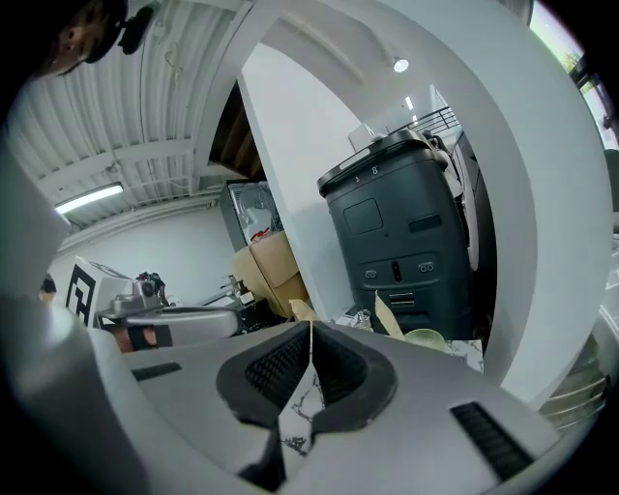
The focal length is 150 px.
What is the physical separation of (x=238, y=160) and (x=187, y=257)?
2.260 m

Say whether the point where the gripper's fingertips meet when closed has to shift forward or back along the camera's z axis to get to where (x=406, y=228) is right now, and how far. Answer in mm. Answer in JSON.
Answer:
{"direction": "forward", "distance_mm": 366}

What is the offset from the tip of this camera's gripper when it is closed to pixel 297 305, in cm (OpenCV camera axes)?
(-2.5, 7.9, 21.9)

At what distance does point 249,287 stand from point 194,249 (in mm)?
2740

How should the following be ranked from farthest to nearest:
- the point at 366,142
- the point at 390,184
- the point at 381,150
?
the point at 366,142, the point at 390,184, the point at 381,150

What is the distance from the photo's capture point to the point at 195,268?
263.4cm

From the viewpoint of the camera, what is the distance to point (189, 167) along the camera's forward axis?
5.254 ft

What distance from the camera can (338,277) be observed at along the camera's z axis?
91.0 centimetres

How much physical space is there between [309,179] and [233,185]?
3.415ft

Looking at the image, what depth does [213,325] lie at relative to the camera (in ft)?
0.343

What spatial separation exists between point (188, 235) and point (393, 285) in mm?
3692

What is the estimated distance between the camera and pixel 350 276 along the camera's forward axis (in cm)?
72.6

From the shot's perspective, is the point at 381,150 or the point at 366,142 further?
the point at 366,142

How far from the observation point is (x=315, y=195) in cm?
90.7

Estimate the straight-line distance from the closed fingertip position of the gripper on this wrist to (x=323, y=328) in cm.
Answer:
1.9

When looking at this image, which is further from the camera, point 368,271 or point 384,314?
point 368,271

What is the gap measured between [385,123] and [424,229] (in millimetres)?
5866

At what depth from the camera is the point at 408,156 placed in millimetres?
405

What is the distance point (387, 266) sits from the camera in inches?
21.89

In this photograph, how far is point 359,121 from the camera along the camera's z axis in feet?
7.445

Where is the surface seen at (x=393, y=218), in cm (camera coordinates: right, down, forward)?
(30.2, -11.1, 49.4)

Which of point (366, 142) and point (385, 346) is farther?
point (366, 142)

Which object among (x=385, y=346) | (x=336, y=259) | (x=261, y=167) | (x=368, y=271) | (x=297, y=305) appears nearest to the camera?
(x=385, y=346)

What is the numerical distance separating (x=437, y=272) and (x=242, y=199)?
1723 mm

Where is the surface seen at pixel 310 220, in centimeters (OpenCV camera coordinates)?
(-0.3, -15.8, 83.9)

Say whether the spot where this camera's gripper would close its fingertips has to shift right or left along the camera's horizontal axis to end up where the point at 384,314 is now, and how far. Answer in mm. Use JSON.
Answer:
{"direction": "right", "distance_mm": 115}

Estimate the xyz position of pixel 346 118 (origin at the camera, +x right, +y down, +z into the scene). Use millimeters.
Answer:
(547, -2014, 1796)
